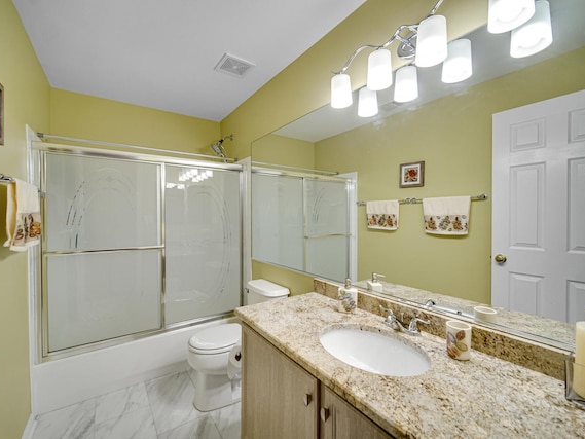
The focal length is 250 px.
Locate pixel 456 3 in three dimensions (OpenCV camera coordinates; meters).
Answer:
(0.65, -0.86, 1.00)

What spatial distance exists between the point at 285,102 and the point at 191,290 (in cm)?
190

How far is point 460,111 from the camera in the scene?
1010 mm

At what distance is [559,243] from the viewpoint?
2.56 ft

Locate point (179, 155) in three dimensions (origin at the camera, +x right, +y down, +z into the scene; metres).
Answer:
(-1.27, -0.72, 2.78)

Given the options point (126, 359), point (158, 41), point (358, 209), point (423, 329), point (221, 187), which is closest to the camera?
point (423, 329)

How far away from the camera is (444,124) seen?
1.05 meters

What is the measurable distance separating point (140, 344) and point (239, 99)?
2377 millimetres

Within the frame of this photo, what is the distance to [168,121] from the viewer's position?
2.73m

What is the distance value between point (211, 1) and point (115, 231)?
5.91 feet

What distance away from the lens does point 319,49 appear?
1655 millimetres

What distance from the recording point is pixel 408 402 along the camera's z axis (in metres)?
0.64

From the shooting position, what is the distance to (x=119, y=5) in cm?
135

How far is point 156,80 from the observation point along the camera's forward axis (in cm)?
210

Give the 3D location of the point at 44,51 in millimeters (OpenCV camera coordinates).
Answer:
(-1720, -1162, 1698)

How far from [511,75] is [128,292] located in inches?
108

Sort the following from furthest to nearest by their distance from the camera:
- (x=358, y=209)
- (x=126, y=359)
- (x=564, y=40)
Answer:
(x=126, y=359)
(x=358, y=209)
(x=564, y=40)

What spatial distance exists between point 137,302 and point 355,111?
2.29 meters

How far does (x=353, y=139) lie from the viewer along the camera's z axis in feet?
4.64

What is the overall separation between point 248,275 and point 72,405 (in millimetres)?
1563

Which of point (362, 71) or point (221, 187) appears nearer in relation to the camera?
point (362, 71)

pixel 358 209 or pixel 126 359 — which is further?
pixel 126 359

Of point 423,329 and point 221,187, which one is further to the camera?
point 221,187
